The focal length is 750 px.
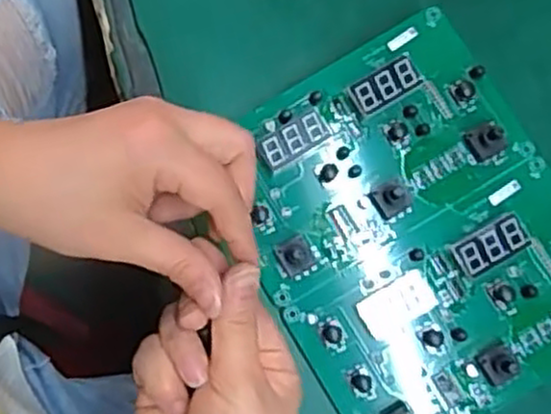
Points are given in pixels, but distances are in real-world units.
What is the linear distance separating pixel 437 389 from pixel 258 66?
0.20 meters

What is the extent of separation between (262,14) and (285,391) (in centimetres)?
21.5

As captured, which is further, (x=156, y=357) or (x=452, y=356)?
(x=452, y=356)

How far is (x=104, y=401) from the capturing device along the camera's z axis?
591 mm

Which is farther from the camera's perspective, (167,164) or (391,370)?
(391,370)

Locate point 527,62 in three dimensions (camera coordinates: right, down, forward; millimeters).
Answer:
(152, -88, 463)

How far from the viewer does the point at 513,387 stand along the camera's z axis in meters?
0.42

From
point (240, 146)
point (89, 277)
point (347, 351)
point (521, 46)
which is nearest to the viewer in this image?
point (240, 146)

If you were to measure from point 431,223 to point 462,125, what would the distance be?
0.192 ft

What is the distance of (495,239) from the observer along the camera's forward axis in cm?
41.0

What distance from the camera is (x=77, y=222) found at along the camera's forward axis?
0.31 metres

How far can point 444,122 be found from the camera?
1.397 ft

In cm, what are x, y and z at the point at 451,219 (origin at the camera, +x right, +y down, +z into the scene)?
(9.5, 0.6, 42.1)

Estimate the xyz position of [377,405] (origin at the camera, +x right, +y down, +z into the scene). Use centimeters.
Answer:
(5.2, 10.3, 40.8)

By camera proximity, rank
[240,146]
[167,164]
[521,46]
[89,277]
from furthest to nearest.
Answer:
1. [89,277]
2. [521,46]
3. [240,146]
4. [167,164]

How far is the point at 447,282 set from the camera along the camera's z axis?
0.42m

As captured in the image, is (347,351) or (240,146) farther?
(347,351)

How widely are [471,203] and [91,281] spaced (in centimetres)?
62.2

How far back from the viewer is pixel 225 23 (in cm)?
43.4

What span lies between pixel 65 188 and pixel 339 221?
0.17 meters

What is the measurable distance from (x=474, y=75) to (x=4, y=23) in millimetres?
300

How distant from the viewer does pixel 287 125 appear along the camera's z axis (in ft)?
1.35

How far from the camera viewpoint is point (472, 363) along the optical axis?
1.337 ft
